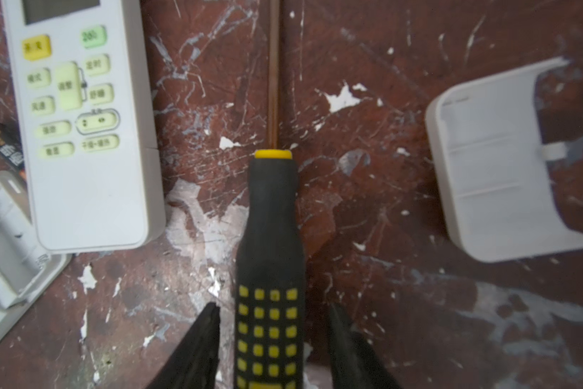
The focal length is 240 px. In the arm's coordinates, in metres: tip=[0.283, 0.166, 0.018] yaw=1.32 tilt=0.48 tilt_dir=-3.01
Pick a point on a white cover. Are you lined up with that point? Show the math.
White cover: pixel (492, 167)
Spot straight below the gripper: (267, 314)
Error right in the image ≈ 0.078 m
Error up in the image ≈ 0.053 m
Image right, in the arm's axes = (cos(yaw), sin(yaw)) = (cos(1.32), sin(1.32)) = (0.248, 0.969)
Image up, in the arm's axes = (-sin(yaw), cos(yaw)) = (-0.969, 0.248)
Move = error right · image right + error up · image up = 0.078 · (0.248, 0.969) + 0.053 · (-0.969, 0.248) = (-0.032, 0.089) m
Goal = tip + move = (0.283, 0.166) + (-0.032, 0.089) = (0.251, 0.255) m
Length of the move = √((-0.032)² + 0.089²) = 0.095 m
Lined up (within 0.02 m)? 0.095 ≥ 0.02, so no
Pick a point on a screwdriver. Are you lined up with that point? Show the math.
Screwdriver: pixel (270, 238)
Spot straight below the gripper: (267, 314)
Error right in the image ≈ 0.002 m
Error up in the image ≈ 0.031 m
Image right, in the arm's axes = (cos(yaw), sin(yaw)) = (cos(1.32), sin(1.32)) = (0.248, 0.969)
Image up, in the arm's axes = (-sin(yaw), cos(yaw)) = (-0.969, 0.248)
Move = error right · image right + error up · image up = 0.002 · (0.248, 0.969) + 0.031 · (-0.969, 0.248) = (-0.030, 0.010) m
Goal = tip + move = (0.283, 0.166) + (-0.030, 0.010) = (0.253, 0.176) m
Length of the move = √((-0.030)² + 0.010²) = 0.032 m
Lined up (within 0.02 m)? 0.032 ≥ 0.02, so no
